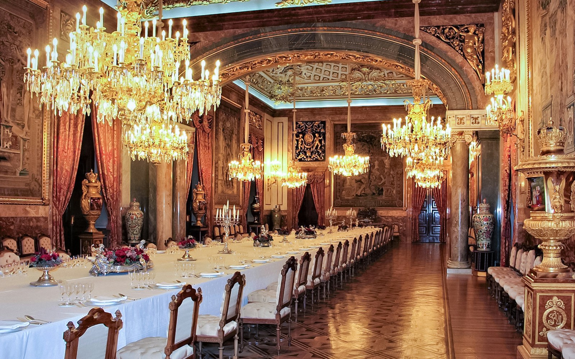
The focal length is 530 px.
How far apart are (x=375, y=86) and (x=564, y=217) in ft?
51.8

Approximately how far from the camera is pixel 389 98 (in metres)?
20.2

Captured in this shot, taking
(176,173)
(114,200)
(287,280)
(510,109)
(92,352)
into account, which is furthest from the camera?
(176,173)

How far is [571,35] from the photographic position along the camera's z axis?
218 inches

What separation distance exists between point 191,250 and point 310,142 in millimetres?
14073

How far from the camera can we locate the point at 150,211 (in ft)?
39.8

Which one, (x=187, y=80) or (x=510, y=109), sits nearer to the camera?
(x=187, y=80)

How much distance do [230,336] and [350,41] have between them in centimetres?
824

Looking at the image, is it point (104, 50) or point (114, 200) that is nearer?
point (104, 50)

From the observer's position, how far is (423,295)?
8734 mm

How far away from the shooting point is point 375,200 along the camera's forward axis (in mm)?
20969

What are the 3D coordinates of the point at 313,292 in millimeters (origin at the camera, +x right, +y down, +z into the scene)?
(405, 1737, 8172)

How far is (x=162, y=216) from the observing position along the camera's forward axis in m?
12.1

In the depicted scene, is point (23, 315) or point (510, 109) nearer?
point (23, 315)

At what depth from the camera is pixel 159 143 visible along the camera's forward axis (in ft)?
26.2

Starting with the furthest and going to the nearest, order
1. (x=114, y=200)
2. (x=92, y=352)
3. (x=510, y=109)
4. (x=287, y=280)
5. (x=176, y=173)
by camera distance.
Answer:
(x=176, y=173)
(x=114, y=200)
(x=510, y=109)
(x=287, y=280)
(x=92, y=352)

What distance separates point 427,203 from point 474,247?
400 inches

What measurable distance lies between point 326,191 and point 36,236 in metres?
13.8

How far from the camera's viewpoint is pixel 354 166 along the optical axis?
15.9 metres

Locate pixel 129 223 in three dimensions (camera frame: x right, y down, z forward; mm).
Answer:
(-3215, 887, 10836)

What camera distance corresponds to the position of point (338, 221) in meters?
20.9

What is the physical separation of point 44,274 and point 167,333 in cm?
115

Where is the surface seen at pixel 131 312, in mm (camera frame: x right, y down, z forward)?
(-1089, 926, 3721)
